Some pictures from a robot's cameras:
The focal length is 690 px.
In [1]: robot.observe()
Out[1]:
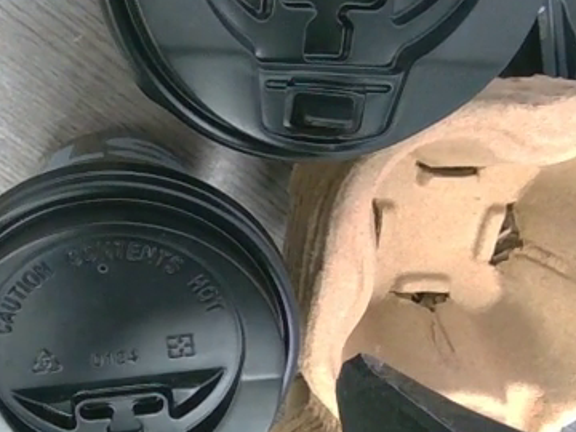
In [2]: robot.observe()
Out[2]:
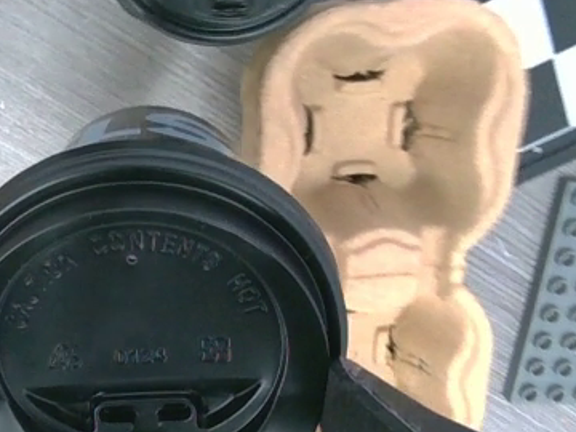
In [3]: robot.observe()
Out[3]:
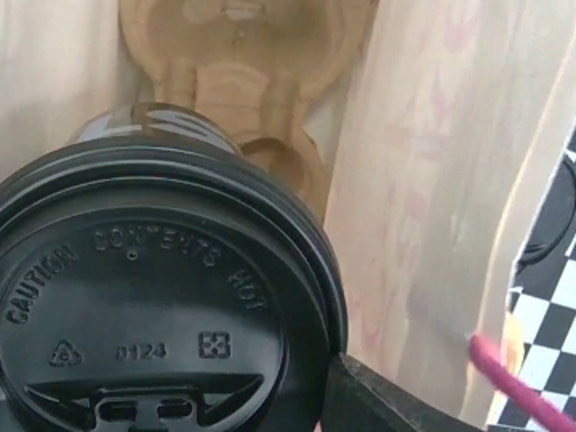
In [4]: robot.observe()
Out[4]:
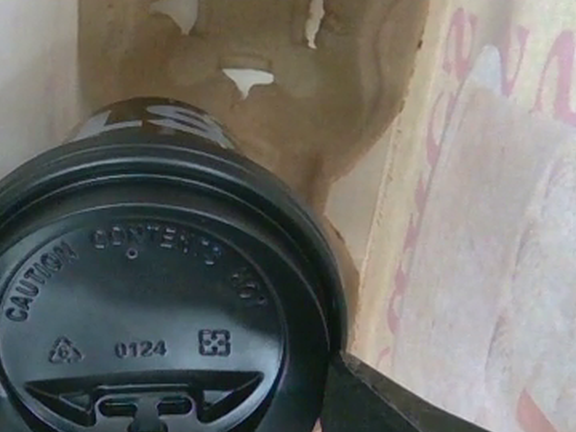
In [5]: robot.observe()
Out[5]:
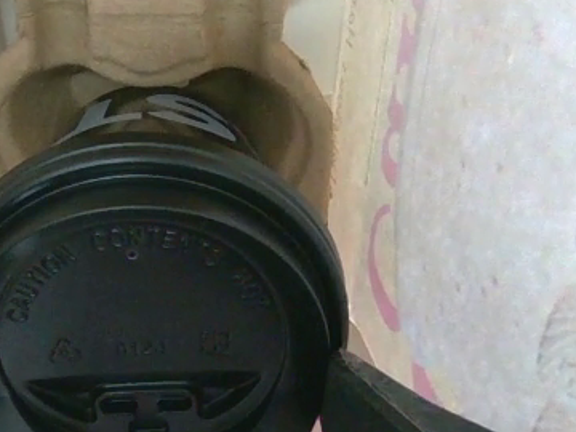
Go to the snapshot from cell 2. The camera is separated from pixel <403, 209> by 0.32 meters.
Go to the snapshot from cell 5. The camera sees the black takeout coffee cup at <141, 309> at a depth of 0.13 meters.
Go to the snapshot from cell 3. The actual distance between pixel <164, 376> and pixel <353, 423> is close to 0.04 meters.
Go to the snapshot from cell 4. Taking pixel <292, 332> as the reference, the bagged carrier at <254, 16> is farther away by 0.08 meters.
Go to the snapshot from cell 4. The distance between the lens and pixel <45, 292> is 0.13 meters.
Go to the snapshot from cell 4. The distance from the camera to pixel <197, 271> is 0.13 meters.
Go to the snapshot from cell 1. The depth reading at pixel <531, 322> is 0.24 meters.
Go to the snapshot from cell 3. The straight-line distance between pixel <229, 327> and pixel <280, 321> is 0.01 meters.
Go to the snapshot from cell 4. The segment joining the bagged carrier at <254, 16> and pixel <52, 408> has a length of 0.13 meters.
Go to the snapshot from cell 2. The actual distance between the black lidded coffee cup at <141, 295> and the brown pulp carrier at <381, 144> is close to 0.22 meters.
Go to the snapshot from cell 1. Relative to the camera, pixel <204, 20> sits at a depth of 0.12 meters.
